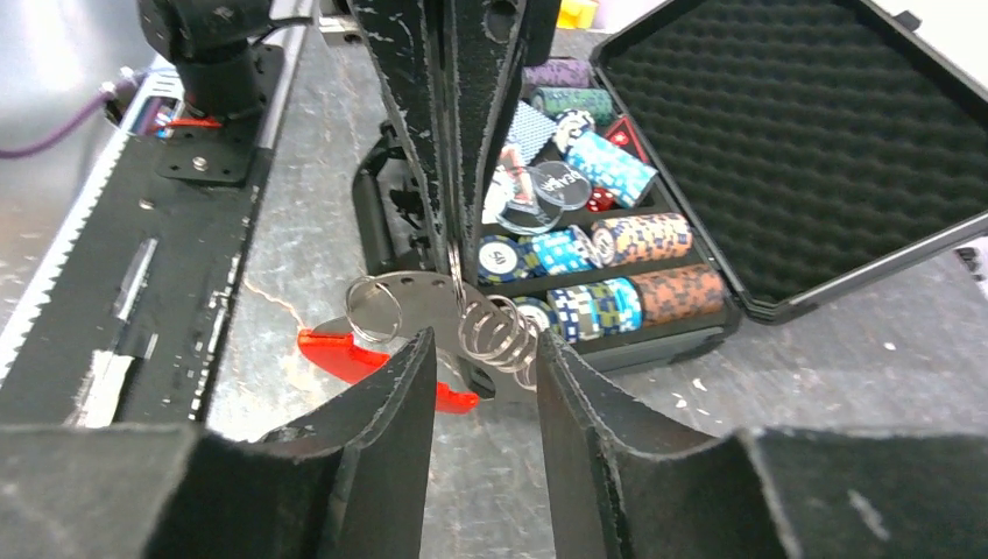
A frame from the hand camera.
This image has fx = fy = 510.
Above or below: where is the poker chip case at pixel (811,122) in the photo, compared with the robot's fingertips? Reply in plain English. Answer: In the photo, the poker chip case at pixel (811,122) is above the robot's fingertips.
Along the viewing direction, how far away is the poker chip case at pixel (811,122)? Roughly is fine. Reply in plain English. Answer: It's 42 centimeters away.
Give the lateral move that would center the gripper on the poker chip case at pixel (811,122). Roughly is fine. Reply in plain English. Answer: My estimate is 27 centimeters right.
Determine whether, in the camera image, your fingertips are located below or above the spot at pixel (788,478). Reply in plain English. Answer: The fingertips appear above the spot at pixel (788,478) in the camera image.
